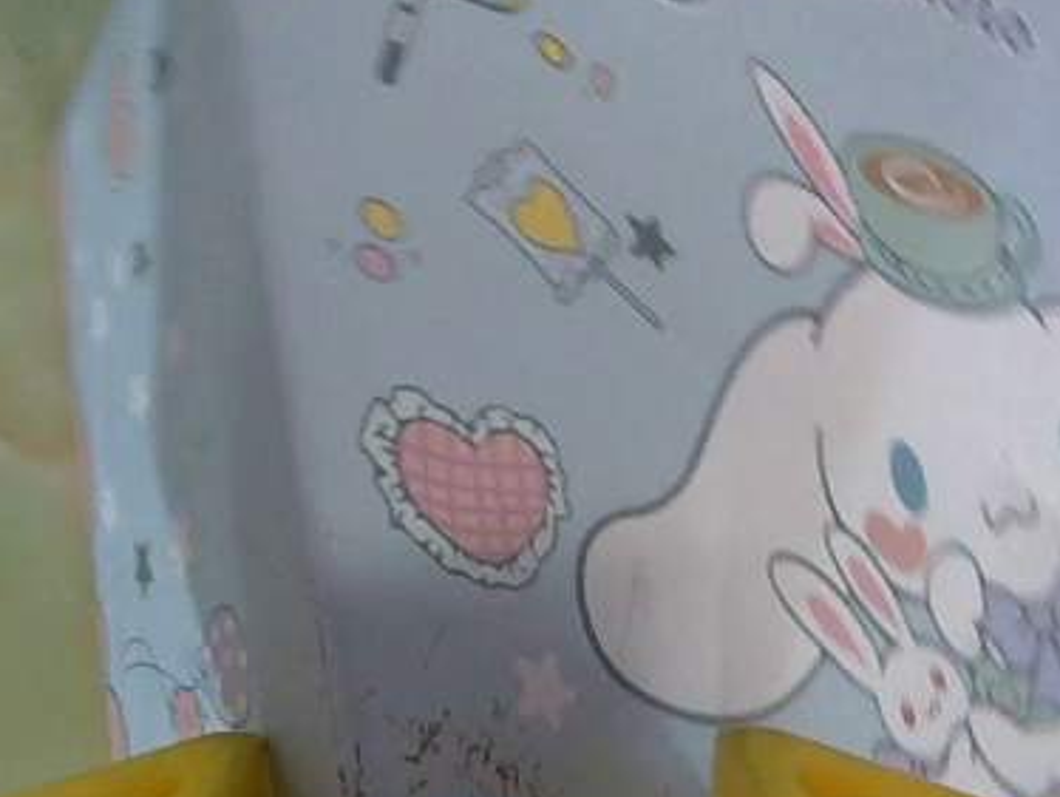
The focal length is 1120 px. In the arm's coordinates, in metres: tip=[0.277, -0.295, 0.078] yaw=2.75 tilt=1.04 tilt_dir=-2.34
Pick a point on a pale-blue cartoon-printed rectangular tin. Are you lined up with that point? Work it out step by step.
Pale-blue cartoon-printed rectangular tin: pixel (709, 316)
Going straight down, the gripper lands at: (486, 722)
Error right in the image: about 0.019 m
Error up in the image: about 0.039 m
Image right, in the arm's axes = (cos(yaw), sin(yaw)) = (cos(2.75), sin(2.75)) = (-0.924, 0.382)
Image up, in the arm's axes = (-sin(yaw), cos(yaw)) = (-0.382, -0.924)
Move = error right * image right + error up * image up = 0.019 * (-0.924, 0.382) + 0.039 * (-0.382, -0.924) = (-0.032, -0.029) m
Target = tip + move = (0.277, -0.295) + (-0.032, -0.029) = (0.245, -0.324) m
Length of the move = sqrt((-0.032)^2 + (-0.029)^2) = 0.043 m
Lined up (within 0.02 m)? 0.043 >= 0.02, so no
